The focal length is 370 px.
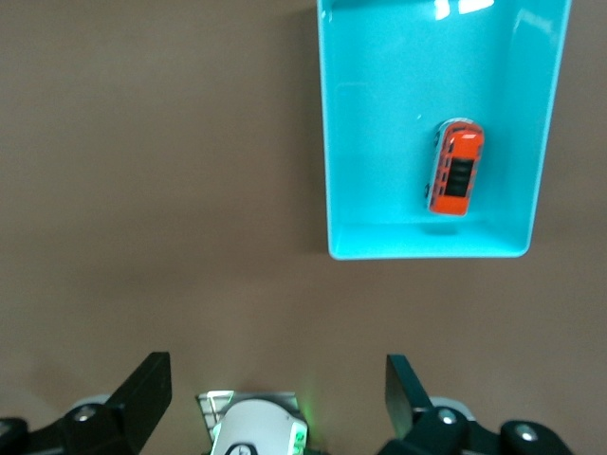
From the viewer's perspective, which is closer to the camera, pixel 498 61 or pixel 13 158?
pixel 498 61

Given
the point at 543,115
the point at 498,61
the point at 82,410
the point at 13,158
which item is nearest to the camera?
the point at 82,410

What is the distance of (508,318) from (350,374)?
0.281 meters

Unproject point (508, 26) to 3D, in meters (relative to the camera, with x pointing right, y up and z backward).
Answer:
(0.245, 0.245, -0.438)

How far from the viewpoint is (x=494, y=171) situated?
0.496 meters

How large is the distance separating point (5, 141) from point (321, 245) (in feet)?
1.674

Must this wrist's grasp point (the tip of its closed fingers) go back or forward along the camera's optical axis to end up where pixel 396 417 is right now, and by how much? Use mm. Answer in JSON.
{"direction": "back", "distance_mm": 34}

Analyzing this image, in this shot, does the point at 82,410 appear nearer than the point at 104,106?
Yes

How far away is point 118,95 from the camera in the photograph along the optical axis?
20.32 inches

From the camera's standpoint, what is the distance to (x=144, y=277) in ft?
2.038

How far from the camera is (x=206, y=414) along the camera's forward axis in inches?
28.49

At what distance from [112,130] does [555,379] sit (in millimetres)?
816

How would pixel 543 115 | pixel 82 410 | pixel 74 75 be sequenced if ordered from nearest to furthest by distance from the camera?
pixel 82 410 → pixel 543 115 → pixel 74 75

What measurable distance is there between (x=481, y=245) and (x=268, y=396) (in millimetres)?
477

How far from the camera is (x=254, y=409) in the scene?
68.1cm

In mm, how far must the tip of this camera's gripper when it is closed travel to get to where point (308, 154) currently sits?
393

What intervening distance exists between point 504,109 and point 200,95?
1.320 feet

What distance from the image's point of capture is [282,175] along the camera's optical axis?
1.756 feet

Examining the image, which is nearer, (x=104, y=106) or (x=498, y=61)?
(x=498, y=61)

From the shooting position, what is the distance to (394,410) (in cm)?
13.4

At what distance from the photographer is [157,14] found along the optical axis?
18.68 inches

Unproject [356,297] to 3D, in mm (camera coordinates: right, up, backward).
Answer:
(81, -110, -595)

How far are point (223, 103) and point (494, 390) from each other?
64.8 centimetres

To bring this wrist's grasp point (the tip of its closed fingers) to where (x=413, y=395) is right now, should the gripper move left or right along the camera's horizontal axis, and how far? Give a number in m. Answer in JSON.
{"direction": "right", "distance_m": 0.045}

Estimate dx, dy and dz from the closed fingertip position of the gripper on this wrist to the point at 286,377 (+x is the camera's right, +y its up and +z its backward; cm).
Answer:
(-2.4, -21.3, -50.6)

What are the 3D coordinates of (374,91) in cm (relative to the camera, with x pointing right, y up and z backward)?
(9.0, 18.1, -48.2)

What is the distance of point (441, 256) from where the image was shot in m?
0.445
